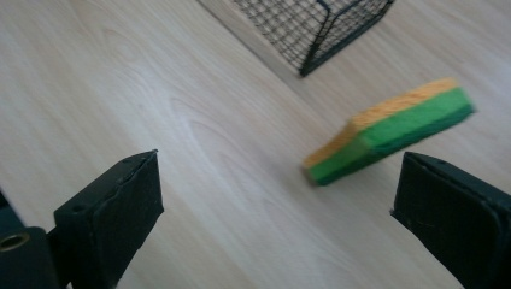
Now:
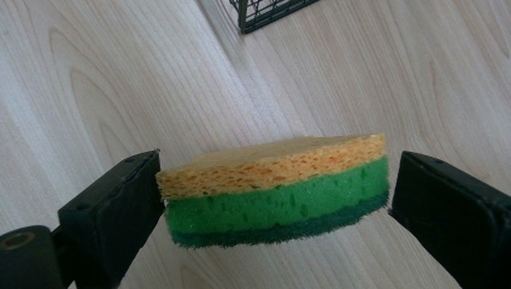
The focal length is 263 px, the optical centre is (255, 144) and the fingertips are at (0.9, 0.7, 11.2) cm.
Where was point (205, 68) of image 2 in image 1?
[284, 103]
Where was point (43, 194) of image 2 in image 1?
[189, 223]
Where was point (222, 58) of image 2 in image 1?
[293, 95]
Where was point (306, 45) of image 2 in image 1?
[344, 78]
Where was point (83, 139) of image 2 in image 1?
[211, 170]
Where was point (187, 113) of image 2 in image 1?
[282, 135]
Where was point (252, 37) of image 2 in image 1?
[307, 79]
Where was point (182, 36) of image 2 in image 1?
[262, 86]
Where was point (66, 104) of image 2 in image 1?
[193, 147]
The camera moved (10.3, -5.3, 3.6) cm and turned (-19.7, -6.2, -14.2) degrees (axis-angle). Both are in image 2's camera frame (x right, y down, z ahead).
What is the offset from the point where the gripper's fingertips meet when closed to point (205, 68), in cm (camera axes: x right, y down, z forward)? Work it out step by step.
Same point in image 1: (284, 103)
Lens distortion: small
Without the rotation = (284, 103) rotated by (19.7, 6.2, 14.2) degrees = (341, 14)
Shift in x = 341 − 205 = 136 px
Pixels from centre = 341 − 255 = 86 px
Depth = (focal length × move right − pixels from centre × move ahead) / shift = (263 × 10.3 − 86 × 3.6) / 136 = (2708.9 − 309.6) / 136 = 2399.3 / 136 = 17.6 cm
Right of the camera = (x − centre x) × depth / focal length = (205 − 255) × 17.6 / 263 = -3.3 cm
Down from the camera = (y − centre y) × depth / focal length = (68 − 144) × 17.6 / 263 = -5.1 cm
From the fingertips = (right, down, depth) − fingertips = (-3.3, -5.1, 17.6) − (0.9, 0.7, 11.2) = (-4.2, -5.8, 6.4) cm
Between the fingers? no
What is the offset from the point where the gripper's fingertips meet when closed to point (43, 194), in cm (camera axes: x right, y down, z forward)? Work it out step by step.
Same point in image 1: (189, 223)
Lens distortion: small
Without the rotation = (189, 223) rotated by (19.7, 6.2, 14.2) degrees = (215, 116)
Shift in x = 215 − 43 = 172 px
Pixels from centre = 215 − 255 = -40 px
Depth = (focal length × move right − pixels from centre × move ahead) / shift = (263 × 10.3 − (-40) × 3.6) / 172 = (2708.9 − (-144)) / 172 = 2852.9 / 172 = 16.6 cm
Right of the camera = (x − centre x) × depth / focal length = (43 − 255) × 16.6 / 263 = -13.4 cm
Down from the camera = (y − centre y) × depth / focal length = (194 − 144) × 16.6 / 263 = 3.2 cm
From the fingertips = (right, down, depth) − fingertips = (-13.4, 3.2, 16.6) − (0.9, 0.7, 11.2) = (-14.3, 2.5, 5.4) cm
Between the fingers? no
